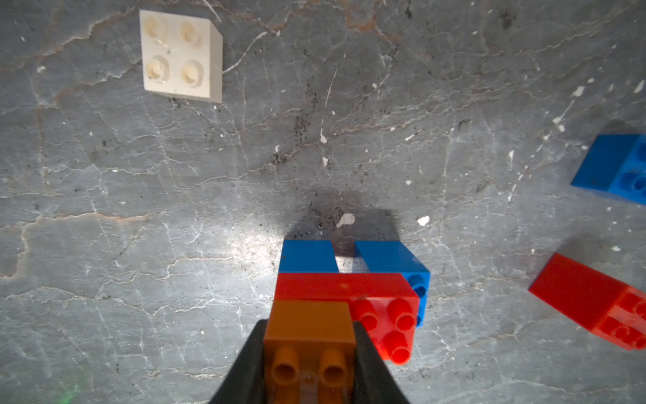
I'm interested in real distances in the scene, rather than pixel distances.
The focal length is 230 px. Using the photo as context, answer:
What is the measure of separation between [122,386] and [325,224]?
198 millimetres

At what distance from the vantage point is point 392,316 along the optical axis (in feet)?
0.327

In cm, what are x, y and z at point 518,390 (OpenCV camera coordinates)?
(17.5, 14.8, 19.0)

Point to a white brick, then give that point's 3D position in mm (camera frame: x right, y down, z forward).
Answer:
(180, 53), at (-61, -65, 106)

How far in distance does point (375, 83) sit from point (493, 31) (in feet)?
0.227

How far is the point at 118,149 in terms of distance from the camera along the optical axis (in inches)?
5.28

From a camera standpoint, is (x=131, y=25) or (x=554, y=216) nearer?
(x=131, y=25)

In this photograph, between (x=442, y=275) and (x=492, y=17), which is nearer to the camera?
(x=492, y=17)

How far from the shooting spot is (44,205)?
14.1 cm

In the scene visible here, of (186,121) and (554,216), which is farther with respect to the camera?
(554,216)

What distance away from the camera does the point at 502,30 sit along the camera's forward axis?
126 mm

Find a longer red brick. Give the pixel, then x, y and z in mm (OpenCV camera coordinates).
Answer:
[349, 289], at (18, 38, 107)

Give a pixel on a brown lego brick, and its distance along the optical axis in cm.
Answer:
[309,314], 8.8 cm

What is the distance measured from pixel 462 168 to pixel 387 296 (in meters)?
0.095

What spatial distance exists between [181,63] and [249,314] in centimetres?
14.9

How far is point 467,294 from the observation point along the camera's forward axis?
0.166 metres

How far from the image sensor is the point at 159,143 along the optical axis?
0.134 m

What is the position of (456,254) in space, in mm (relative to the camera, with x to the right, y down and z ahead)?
(102, 34, 158)

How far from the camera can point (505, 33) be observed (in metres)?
0.126

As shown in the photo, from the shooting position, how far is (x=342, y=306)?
9.2cm
